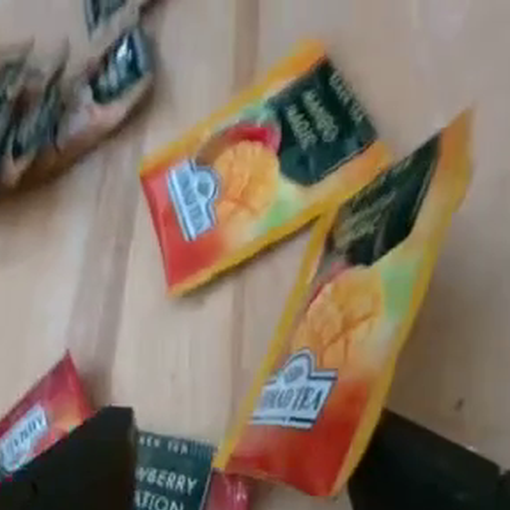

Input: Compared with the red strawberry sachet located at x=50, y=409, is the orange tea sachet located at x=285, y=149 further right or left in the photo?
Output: right
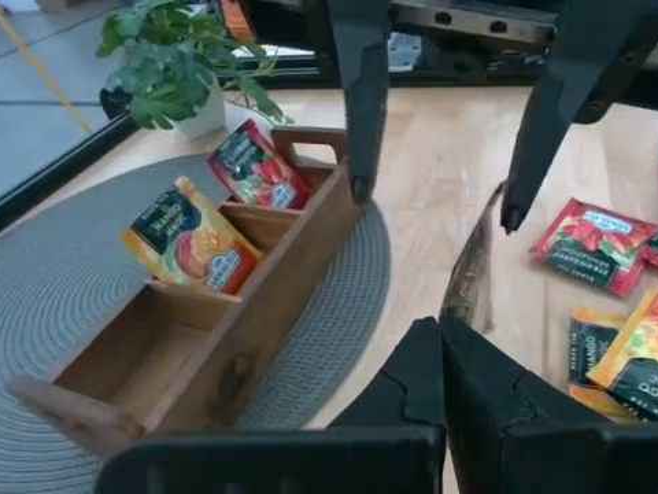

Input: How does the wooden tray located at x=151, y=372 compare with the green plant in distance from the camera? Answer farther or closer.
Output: closer
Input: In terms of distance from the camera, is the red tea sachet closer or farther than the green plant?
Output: closer
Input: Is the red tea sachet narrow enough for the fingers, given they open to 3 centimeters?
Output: No
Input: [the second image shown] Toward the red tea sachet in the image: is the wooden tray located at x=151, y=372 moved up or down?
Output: up
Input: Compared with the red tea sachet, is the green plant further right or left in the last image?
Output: left
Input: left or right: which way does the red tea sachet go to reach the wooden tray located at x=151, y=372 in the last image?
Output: left
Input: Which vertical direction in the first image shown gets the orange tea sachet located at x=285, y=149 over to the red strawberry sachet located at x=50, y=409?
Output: down
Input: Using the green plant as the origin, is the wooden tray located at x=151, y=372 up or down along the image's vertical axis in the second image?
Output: down
